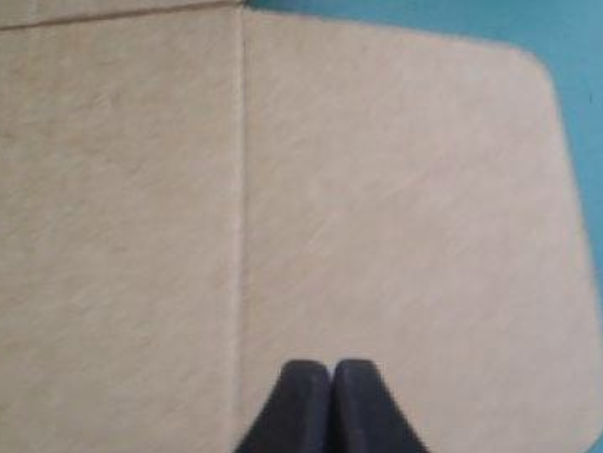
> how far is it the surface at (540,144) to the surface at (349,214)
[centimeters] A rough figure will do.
approx 7cm
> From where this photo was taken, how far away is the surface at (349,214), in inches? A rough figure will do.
Roughly 10in.
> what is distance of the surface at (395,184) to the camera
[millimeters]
Depth: 268mm.
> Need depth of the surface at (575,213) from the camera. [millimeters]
About 266mm.
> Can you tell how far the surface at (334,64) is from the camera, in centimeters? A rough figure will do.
Its depth is about 29cm.
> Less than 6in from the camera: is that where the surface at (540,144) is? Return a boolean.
false
